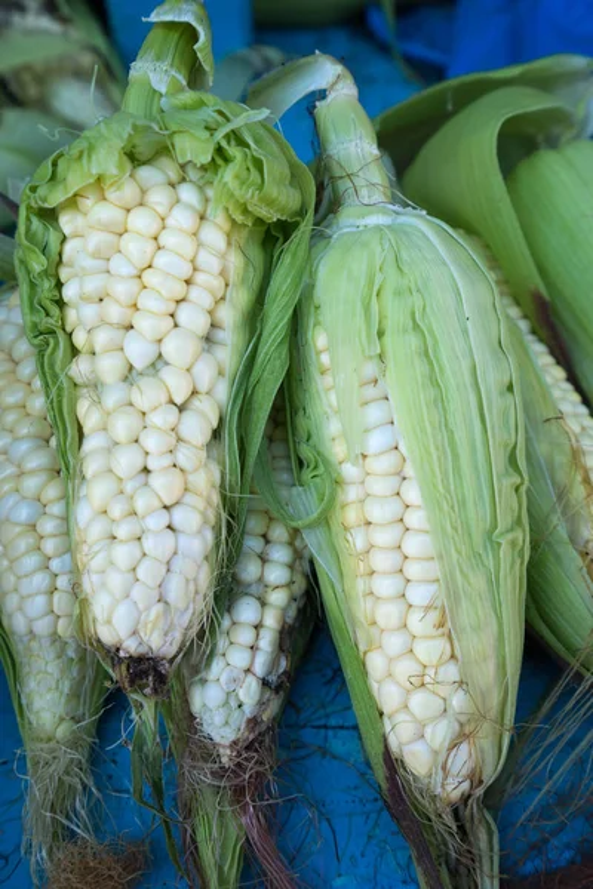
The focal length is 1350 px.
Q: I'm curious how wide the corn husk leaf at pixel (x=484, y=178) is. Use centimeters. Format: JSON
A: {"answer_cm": 7.1}
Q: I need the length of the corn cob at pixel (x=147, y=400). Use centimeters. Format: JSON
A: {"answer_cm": 15.0}
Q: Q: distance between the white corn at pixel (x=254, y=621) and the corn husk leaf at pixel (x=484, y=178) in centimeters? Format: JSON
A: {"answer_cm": 20.4}
